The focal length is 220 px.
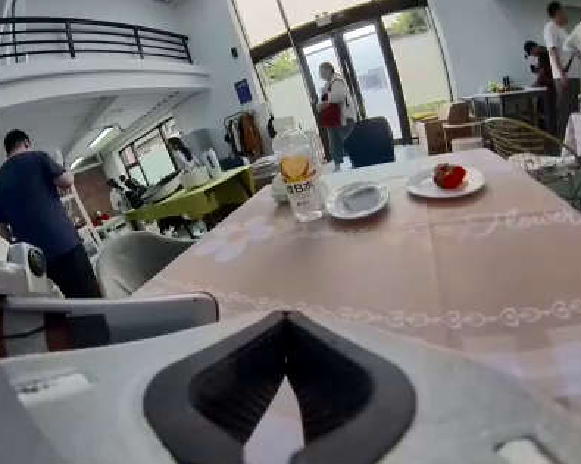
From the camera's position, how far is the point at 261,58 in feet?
11.07

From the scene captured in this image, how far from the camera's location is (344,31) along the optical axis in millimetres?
2875

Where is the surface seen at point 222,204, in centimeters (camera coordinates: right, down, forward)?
(-53.9, -20.9, 171.1)

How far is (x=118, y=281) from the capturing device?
0.61m

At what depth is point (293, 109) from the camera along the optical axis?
3.82 metres

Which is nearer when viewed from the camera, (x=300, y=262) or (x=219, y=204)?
(x=300, y=262)

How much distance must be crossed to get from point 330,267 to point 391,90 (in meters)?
4.23

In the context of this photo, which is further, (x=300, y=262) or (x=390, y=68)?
(x=390, y=68)

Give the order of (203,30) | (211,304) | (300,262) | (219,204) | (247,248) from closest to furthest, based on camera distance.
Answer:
(211,304) < (300,262) < (247,248) < (219,204) < (203,30)

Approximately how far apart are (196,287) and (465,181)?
48.4 cm

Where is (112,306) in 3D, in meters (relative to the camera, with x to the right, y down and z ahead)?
(-0.072, 0.033, 0.076)

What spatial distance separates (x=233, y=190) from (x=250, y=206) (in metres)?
1.19

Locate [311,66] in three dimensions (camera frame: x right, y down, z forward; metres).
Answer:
(0.391, -3.005, 3.371)

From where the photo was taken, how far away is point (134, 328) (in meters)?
0.08

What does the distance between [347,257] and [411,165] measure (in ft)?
1.20

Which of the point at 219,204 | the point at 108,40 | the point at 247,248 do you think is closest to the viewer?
the point at 247,248

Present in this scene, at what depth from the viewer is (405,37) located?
8.780ft

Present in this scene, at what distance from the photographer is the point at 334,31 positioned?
2886mm

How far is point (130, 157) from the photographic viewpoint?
16.708 feet

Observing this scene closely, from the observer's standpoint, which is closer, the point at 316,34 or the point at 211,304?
the point at 211,304

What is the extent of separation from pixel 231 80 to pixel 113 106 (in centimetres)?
222.6

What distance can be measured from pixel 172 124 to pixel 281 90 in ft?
8.87

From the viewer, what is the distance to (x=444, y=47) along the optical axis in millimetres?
2390
